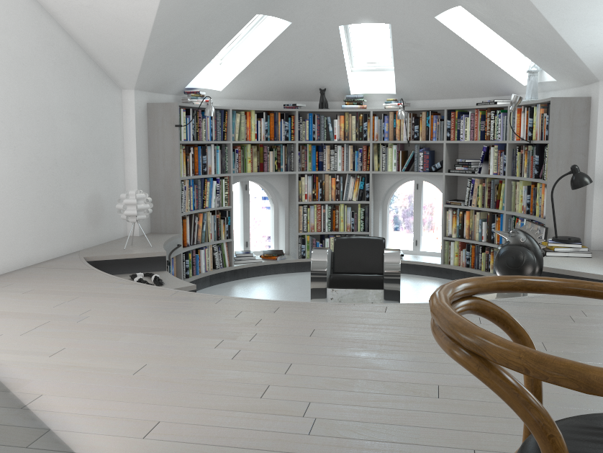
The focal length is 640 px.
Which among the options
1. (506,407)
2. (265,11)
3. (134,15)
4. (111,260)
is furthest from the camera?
(265,11)

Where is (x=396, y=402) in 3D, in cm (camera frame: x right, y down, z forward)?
(35, 65, 237)

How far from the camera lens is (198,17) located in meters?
5.59

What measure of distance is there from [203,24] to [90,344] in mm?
3661

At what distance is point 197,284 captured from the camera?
281 inches

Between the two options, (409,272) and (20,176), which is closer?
(20,176)

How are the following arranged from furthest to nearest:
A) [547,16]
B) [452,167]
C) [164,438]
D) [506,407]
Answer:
[452,167]
[547,16]
[506,407]
[164,438]

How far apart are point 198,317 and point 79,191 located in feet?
8.86

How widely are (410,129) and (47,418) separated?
626 cm

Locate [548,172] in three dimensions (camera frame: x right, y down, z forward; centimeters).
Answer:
(230, -50, 590)

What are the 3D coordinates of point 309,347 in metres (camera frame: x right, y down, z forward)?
(0.04, 0.57, 3.00)

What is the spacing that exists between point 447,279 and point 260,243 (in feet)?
67.1

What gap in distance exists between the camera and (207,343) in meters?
3.07

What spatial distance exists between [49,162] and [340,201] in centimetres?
385

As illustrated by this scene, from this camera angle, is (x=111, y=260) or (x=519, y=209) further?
(x=519, y=209)

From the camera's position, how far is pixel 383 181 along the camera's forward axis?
8.32m

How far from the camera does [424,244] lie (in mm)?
31150

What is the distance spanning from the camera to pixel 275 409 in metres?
2.31

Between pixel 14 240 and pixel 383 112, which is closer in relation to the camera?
pixel 14 240

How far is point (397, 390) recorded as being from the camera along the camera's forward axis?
248 centimetres

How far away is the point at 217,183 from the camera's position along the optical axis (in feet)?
24.1

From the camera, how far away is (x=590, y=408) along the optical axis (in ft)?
7.57

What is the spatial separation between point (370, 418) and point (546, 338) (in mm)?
1319
